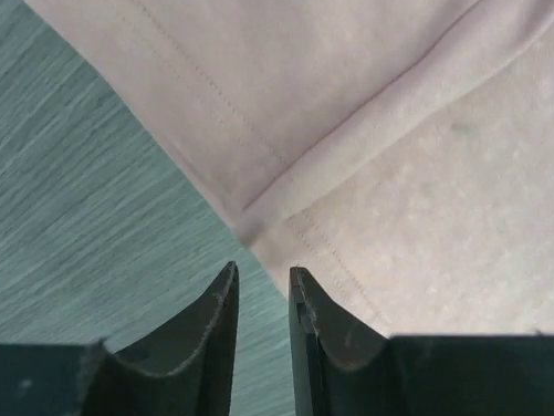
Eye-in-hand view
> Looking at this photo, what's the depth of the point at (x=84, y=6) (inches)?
5.6in or so.
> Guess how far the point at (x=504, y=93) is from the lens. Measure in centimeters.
That's 13.9cm.
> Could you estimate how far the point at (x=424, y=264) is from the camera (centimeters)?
It's 16.9cm away.
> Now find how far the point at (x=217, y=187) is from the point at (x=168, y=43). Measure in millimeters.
Best guess: 53mm.
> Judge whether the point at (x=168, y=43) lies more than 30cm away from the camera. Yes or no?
no
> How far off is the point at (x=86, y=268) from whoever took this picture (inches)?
The point at (x=86, y=268) sits about 7.4in away.
